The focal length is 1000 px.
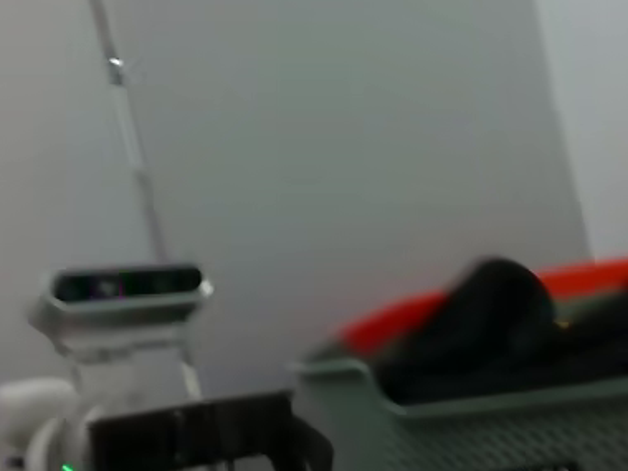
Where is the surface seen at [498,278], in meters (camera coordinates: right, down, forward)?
(0.124, 0.029, 0.670)

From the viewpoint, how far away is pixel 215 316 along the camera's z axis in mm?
839

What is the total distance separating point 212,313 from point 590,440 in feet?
1.198

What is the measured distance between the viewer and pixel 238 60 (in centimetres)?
84.0

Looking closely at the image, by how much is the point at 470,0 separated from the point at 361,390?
1.326 feet

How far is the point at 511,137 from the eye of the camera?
892mm

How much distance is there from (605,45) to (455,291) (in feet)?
1.108

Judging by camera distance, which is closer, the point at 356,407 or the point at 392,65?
the point at 356,407

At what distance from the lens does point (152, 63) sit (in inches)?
32.55

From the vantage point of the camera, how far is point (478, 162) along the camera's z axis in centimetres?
88.5

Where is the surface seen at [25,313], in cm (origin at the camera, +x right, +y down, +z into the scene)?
(-22.4, 6.0, 81.2)

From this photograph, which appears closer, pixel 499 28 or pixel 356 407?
pixel 356 407

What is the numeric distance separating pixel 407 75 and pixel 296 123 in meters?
0.108

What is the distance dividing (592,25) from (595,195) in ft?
0.536

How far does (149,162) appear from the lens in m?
0.827

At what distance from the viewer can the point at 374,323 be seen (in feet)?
2.672

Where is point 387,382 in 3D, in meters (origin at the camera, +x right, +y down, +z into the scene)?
(0.047, 0.094, 0.643)

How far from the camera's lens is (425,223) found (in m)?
0.874

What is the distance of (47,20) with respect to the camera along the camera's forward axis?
2.663ft

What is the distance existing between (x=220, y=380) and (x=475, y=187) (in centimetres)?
27.7
